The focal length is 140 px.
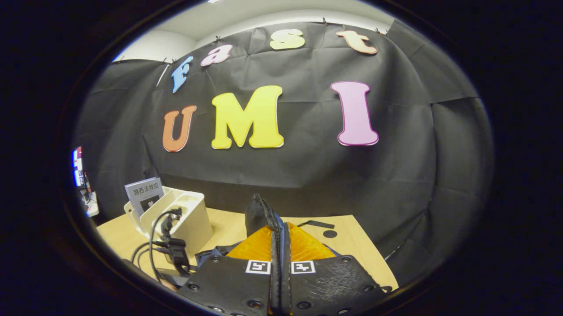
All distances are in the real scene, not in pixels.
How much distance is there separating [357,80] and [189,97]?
0.928 m

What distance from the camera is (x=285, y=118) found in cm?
57.1

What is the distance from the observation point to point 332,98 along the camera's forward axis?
50.7cm

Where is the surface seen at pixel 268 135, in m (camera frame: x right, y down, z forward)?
(-0.044, -0.173, 0.596)

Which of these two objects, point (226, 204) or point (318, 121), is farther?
point (226, 204)

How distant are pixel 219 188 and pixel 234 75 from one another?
686mm

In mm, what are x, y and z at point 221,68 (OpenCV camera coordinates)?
(-340, -681, 583)

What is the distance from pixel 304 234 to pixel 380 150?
56.3 cm

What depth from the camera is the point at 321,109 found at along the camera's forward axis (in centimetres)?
52.5

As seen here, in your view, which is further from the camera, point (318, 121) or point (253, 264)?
point (318, 121)

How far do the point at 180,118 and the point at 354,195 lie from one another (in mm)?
1062

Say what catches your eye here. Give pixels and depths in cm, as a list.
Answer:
- bookshelf (184, 219): 32.4 cm

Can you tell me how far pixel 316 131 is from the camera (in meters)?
0.544

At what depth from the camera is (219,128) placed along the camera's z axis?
64.1 centimetres

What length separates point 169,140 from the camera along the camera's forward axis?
720mm

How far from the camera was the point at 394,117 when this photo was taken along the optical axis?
0.431 metres

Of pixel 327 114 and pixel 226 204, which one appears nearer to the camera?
pixel 327 114

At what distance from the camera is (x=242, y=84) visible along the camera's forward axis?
23.29 inches
